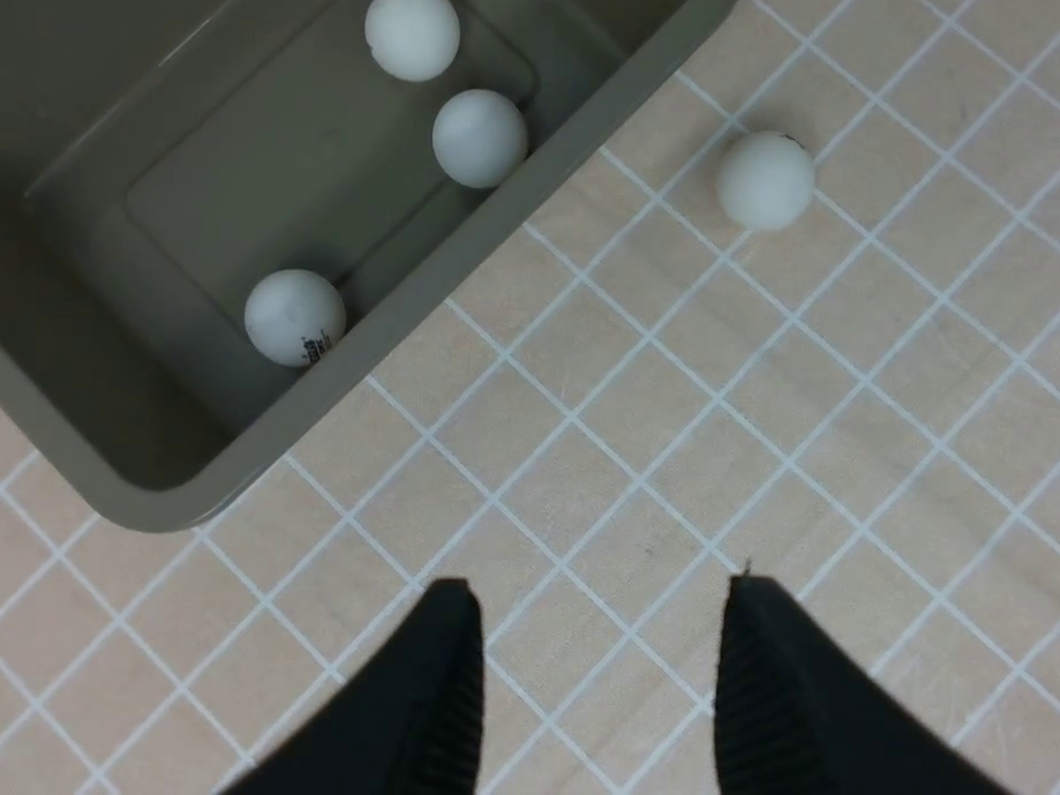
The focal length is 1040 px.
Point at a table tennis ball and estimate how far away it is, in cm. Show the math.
Pixel: (410, 14)
Opposite edges: (365, 31), (459, 31)
Size in pixels = 459 - 365 = 94 px
True size ≈ 3.9 cm
Distance from the camera = focal length · true size / size in pixels = 1040 · 3.9 / 94 = 43.1 cm
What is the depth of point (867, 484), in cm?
43.0
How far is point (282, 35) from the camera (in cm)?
48.0
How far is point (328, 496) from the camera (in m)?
0.442
